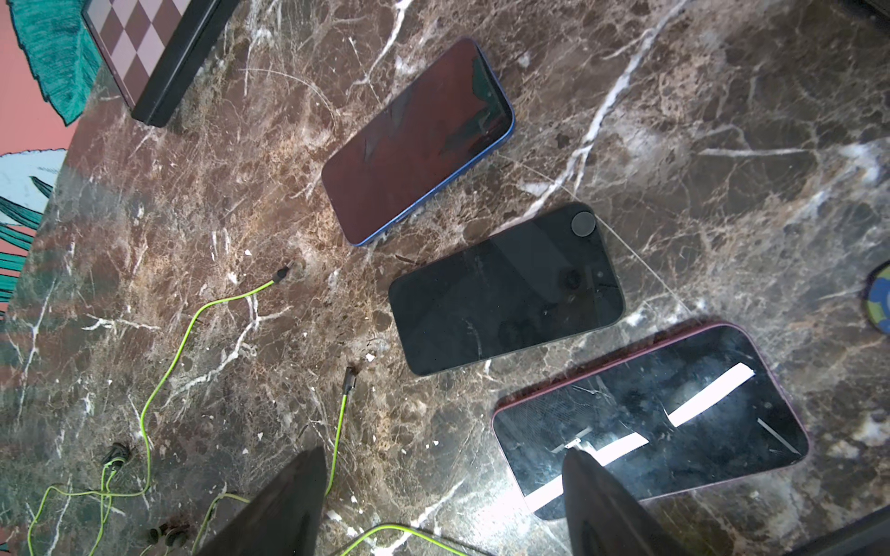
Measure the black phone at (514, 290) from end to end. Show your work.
Actual size: about 14.6 cm
Opposite edges: (398, 331), (608, 258)
Size in pixels = sqrt((608 - 398)^2 + (331 - 258)^2) = 222 px
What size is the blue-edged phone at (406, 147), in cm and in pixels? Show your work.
Actual size: about 14.5 cm
Opposite edges: (332, 205), (496, 79)
Size in pixels = sqrt((496 - 332)^2 + (205 - 79)^2) = 207 px
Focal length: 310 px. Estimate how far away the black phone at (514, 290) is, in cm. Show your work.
Depth = focal length * actual size / size in pixels = 310 * 14.6 / 222 = 20.4 cm
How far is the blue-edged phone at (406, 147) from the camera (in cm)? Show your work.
Depth = focal length * actual size / size in pixels = 310 * 14.5 / 207 = 21.7 cm
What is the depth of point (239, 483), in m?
0.312
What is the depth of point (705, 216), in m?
0.170
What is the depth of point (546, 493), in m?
0.200
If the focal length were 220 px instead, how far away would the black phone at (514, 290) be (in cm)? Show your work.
Depth = focal length * actual size / size in pixels = 220 * 14.6 / 222 = 14.5 cm
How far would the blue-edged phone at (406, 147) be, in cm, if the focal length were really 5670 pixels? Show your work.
Depth = focal length * actual size / size in pixels = 5670 * 14.5 / 207 = 397.2 cm
